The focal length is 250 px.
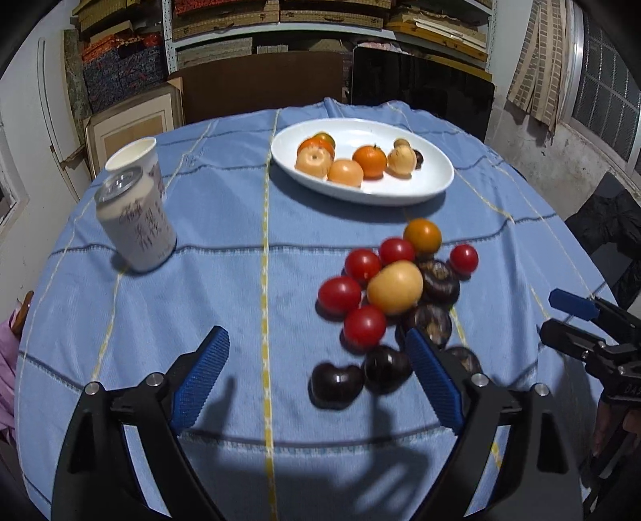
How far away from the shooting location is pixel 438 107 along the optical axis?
1.09 meters

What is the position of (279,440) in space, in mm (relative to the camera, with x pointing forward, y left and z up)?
(125, 24, -111)

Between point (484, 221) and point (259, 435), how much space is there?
342mm

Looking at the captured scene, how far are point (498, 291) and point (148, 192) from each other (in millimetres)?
344

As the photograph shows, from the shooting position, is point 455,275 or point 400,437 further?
point 455,275

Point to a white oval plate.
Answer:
[436, 180]

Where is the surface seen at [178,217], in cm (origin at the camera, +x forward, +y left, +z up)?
(25.5, 16.3, 5.6)

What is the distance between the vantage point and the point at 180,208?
265mm

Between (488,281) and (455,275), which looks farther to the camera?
(488,281)

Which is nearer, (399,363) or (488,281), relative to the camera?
(399,363)

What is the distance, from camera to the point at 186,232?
0.24m

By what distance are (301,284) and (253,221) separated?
0.308 ft

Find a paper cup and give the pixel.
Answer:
[134, 154]

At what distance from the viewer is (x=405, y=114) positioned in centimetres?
50.6

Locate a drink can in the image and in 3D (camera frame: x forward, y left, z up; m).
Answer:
(136, 224), at (0.166, 0.153, 0.034)

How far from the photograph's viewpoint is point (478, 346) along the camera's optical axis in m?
0.17

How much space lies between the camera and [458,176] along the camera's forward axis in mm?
347

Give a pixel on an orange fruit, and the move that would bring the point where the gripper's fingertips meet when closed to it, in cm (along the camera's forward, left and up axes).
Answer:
(422, 237), offset (7.2, -9.4, 5.9)

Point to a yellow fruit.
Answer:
(395, 287)

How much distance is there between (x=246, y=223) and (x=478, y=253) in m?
0.26

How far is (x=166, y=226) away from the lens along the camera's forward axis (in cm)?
20.2

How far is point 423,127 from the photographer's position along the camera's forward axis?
1.607 feet
